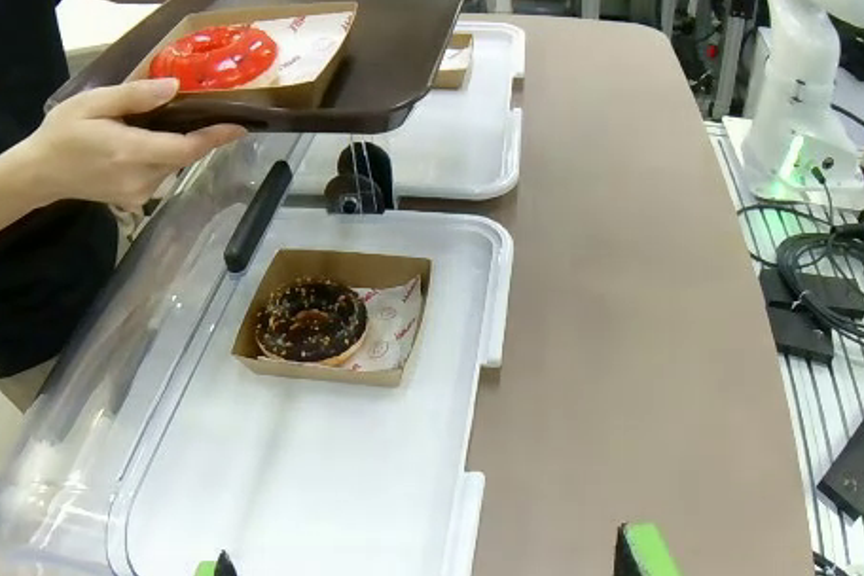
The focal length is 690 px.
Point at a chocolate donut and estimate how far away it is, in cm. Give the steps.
Pixel: (313, 321)
Opposite edges: (259, 315), (364, 326)
Span in the image = sqrt((364 - 259)^2 + (326 - 315)^2) = 106 px
Physical span: about 9.0 cm
Depth = focal length * physical span / span in the image = 690 * 9.0 / 106 = 58.6 cm
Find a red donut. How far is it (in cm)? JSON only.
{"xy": [216, 55], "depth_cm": 43.6}
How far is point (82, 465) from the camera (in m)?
0.306
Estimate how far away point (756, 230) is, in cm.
84.1
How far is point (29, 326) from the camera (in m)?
0.773
